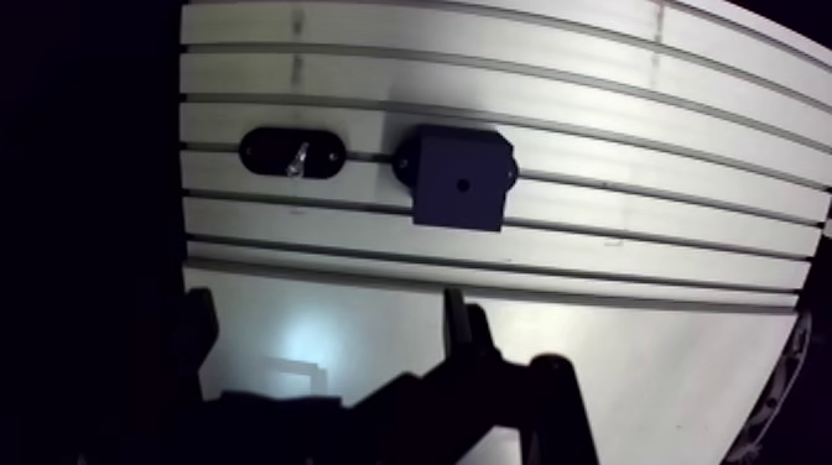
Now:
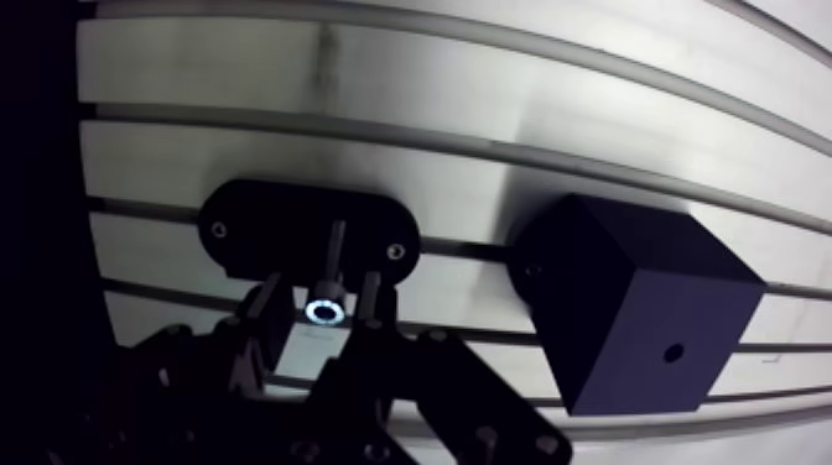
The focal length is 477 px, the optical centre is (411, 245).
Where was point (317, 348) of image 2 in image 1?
[299, 221]
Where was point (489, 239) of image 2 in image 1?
[380, 150]
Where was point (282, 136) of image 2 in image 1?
[280, 105]
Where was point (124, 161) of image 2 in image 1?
[201, 122]
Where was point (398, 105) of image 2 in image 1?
[332, 88]
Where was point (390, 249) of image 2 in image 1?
[331, 155]
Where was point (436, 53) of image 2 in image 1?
[350, 63]
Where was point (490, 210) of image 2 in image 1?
[379, 135]
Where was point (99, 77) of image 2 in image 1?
[190, 81]
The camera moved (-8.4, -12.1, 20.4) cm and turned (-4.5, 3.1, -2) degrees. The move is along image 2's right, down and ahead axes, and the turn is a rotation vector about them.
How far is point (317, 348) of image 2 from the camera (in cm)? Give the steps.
Same point in image 1: (299, 221)
Lens distortion: small
With the camera's turn undone = (299, 221) rotated by (4.5, -3.1, 2) degrees = (272, 178)
Disparity in y = 178 − 348 = -170 px
Pixels from centre = 178 − 245 = -67 px
Depth = (focal length × move down − pixels from centre × move ahead) ÷ disparity = (477 × (-12.1) − (-67) × 20.4) ÷ (-170) = (-5771.7 − (-1366.8)) ÷ (-170) = -4404.9 ÷ (-170) = 25.9 cm
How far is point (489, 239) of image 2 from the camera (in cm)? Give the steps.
Same point in image 1: (380, 150)
Lens distortion: small
With the camera's turn undone = (380, 150) rotated by (4.5, -3.1, 2) degrees = (357, 108)
Disparity in x = 357 − 489 = -132 px
Pixels from centre = 357 − 411 = -54 px
Depth = (focal length × move right − pixels from centre × move ahead) ÷ disparity = (477 × (-8.4) − (-54) × 20.4) ÷ (-132) = (-4006.8 − (-1101.6)) ÷ (-132) = -2905.2 ÷ (-132) = 22.0 cm
